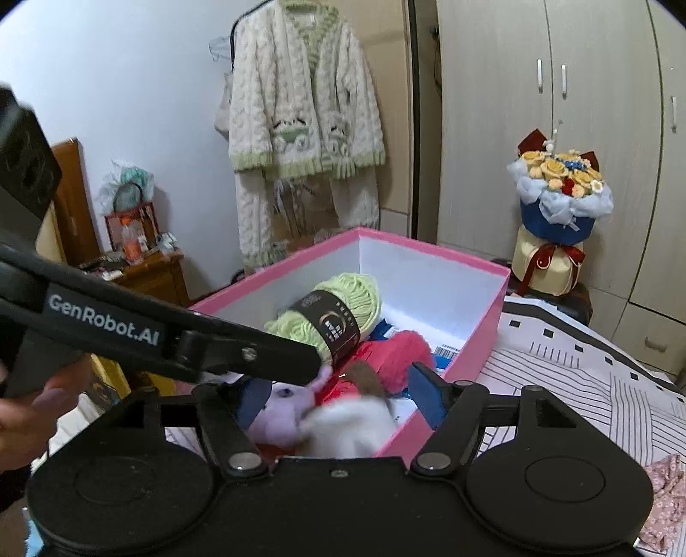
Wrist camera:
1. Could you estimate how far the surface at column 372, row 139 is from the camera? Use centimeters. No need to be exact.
104 cm
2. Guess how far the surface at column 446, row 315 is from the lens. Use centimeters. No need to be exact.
37 cm
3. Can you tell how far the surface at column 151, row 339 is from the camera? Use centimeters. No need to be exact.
8 cm
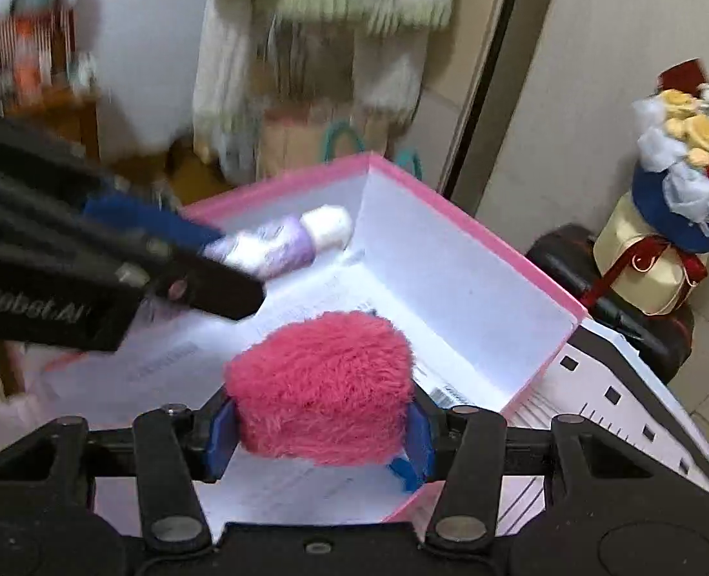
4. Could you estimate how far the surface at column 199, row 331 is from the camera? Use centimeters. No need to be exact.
35 cm
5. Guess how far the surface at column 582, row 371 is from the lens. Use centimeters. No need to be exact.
42 cm
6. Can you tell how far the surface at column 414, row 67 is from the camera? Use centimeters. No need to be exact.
115 cm
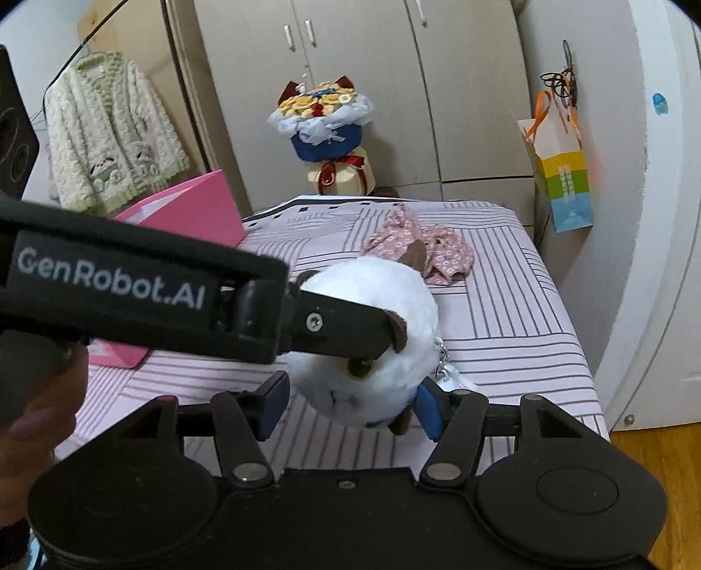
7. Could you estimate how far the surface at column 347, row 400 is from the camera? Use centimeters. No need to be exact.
12 cm
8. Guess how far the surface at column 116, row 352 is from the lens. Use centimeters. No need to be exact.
25 cm
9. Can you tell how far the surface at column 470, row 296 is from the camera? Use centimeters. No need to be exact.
27 cm
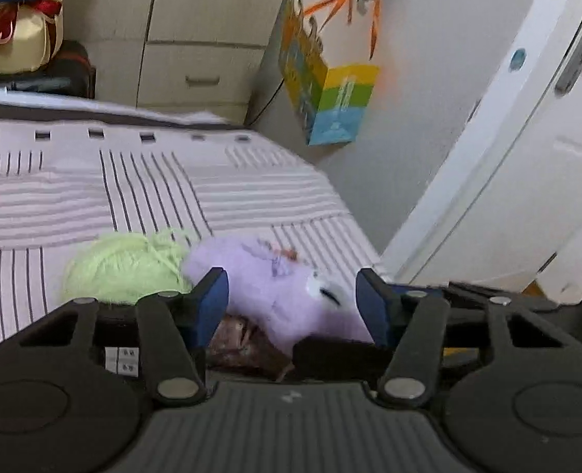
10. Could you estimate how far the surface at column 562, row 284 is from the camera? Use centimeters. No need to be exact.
124 cm
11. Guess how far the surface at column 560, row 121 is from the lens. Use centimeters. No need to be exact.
59 cm
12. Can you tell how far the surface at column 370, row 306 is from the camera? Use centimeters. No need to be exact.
13 cm
